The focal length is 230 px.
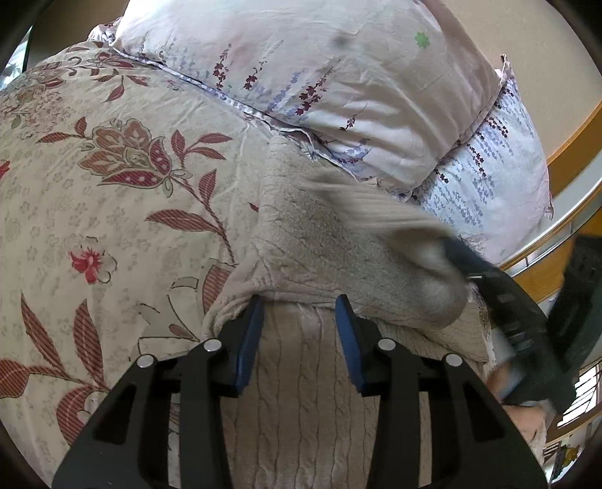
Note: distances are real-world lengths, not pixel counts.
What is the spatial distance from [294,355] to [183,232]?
93mm

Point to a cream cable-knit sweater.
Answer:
(308, 241)

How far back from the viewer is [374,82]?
0.195 m

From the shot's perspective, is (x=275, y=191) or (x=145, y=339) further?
(x=275, y=191)

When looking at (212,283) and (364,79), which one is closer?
(212,283)

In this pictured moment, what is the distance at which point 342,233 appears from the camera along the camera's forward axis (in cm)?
16.7

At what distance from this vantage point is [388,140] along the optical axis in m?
0.251

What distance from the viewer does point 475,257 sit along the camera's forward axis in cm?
13.6

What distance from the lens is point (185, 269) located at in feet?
0.369

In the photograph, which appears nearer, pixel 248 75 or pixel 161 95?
pixel 161 95

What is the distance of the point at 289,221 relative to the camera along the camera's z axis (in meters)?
0.147

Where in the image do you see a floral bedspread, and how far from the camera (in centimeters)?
(112, 195), 10.0 centimeters

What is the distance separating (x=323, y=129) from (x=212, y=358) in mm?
254

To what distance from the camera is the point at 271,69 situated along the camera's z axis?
18.4 cm

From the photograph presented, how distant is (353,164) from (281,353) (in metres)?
0.248

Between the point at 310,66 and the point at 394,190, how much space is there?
0.211m

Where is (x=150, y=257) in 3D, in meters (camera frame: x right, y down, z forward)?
(-0.077, 0.006, 0.101)

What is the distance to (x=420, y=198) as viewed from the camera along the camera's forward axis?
0.365m

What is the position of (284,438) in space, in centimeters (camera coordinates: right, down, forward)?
(-0.8, 9.6, 8.5)
